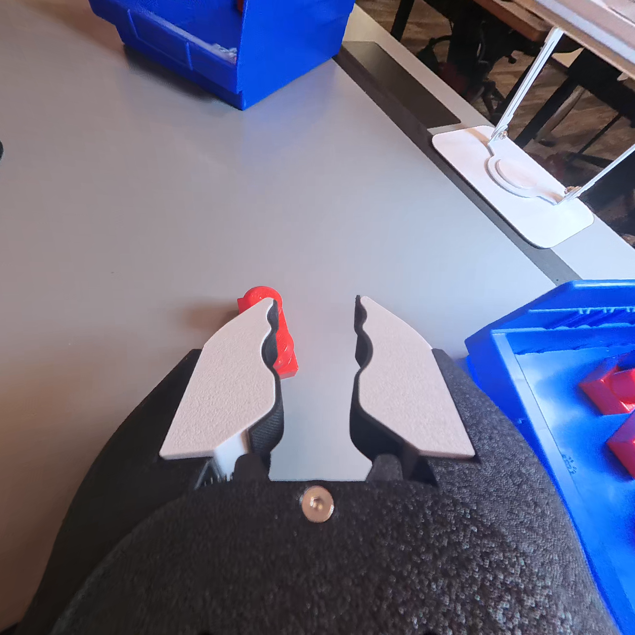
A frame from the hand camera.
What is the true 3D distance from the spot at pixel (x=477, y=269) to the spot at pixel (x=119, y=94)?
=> Close to 44.5 centimetres.
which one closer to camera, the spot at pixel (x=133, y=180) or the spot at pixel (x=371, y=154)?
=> Should be the spot at pixel (x=133, y=180).
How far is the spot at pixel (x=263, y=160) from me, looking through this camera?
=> Estimated at 30.0 centimetres.
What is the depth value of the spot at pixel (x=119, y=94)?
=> Maybe 29.9 centimetres.
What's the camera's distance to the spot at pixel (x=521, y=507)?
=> It's about 5.3 centimetres away.
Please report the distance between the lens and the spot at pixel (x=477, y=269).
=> That's 29.4 centimetres.
